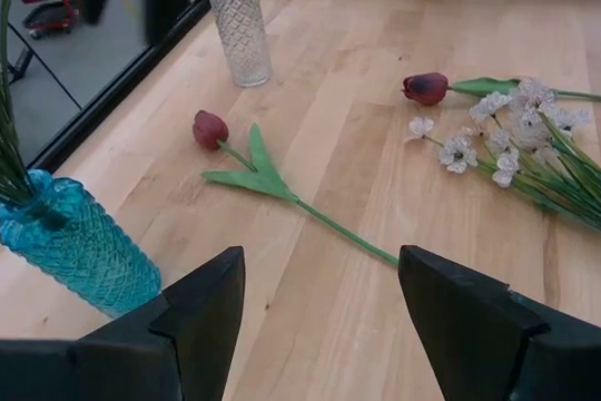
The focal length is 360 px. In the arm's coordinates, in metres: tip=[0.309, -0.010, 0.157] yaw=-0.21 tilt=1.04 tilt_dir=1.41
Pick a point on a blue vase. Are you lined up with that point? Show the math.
Blue vase: at (59, 232)
Where the gripper would land if lowered straight down: (325, 392)
Error right in the image ≈ -0.146 m
Error up in the image ≈ 0.062 m
Image right, in the arm's axes = (cos(yaw), sin(yaw)) = (cos(-0.21), sin(-0.21)) = (0.978, -0.208)
Image up, in the arm's axes = (-sin(yaw), cos(yaw)) = (0.208, 0.978)
Move = error right * image right + error up * image up = -0.146 * (0.978, -0.208) + 0.062 * (0.208, 0.978) = (-0.130, 0.091) m
Goal = tip + move = (0.309, -0.010) + (-0.130, 0.091) = (0.179, 0.081) m
Length of the move = sqrt((-0.130)^2 + 0.091^2) = 0.159 m
Lined up (within 0.02 m)? 0.159 >= 0.02, so no
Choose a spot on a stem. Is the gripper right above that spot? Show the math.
Stem: at (366, 245)
Where the gripper would land if lowered straight down: (325, 392)
Error right in the image ≈ 0.040 m
Error up in the image ≈ 0.108 m
Image right, in the arm's axes = (cos(yaw), sin(yaw)) = (cos(-0.21), sin(-0.21)) = (0.978, -0.208)
Image up, in the arm's axes = (-sin(yaw), cos(yaw)) = (0.208, 0.978)
Move = error right * image right + error up * image up = 0.040 * (0.978, -0.208) + 0.108 * (0.208, 0.978) = (0.062, 0.097) m
Goal = tip + move = (0.309, -0.010) + (0.062, 0.097) = (0.371, 0.087) m
Length of the move = sqrt(0.062^2 + 0.097^2) = 0.115 m
Lined up (within 0.02 m)? 0.115 >= 0.02, so no
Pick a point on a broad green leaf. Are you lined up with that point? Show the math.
Broad green leaf: at (475, 85)
Where the gripper would land if lowered straight down: (325, 392)
Error right in the image ≈ 0.173 m
Error up in the image ≈ 0.275 m
Image right, in the arm's axes = (cos(yaw), sin(yaw)) = (cos(-0.21), sin(-0.21)) = (0.978, -0.208)
Image up, in the arm's axes = (-sin(yaw), cos(yaw)) = (0.208, 0.978)
Move = error right * image right + error up * image up = 0.173 * (0.978, -0.208) + 0.275 * (0.208, 0.978) = (0.226, 0.233) m
Goal = tip + move = (0.309, -0.010) + (0.226, 0.233) = (0.535, 0.223) m
Length of the move = sqrt(0.226^2 + 0.233^2) = 0.325 m
Lined up (within 0.02 m)? 0.325 >= 0.02, so no
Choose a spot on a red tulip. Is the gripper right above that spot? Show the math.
Red tulip: at (425, 87)
Where the gripper would land if lowered straight down: (325, 392)
Error right in the image ≈ 0.121 m
Error up in the image ≈ 0.274 m
Image right, in the arm's axes = (cos(yaw), sin(yaw)) = (cos(-0.21), sin(-0.21)) = (0.978, -0.208)
Image up, in the arm's axes = (-sin(yaw), cos(yaw)) = (0.208, 0.978)
Move = error right * image right + error up * image up = 0.121 * (0.978, -0.208) + 0.274 * (0.208, 0.978) = (0.175, 0.243) m
Goal = tip + move = (0.309, -0.010) + (0.175, 0.243) = (0.484, 0.233) m
Length of the move = sqrt(0.175^2 + 0.243^2) = 0.299 m
Lined up (within 0.02 m)? 0.299 >= 0.02, so no
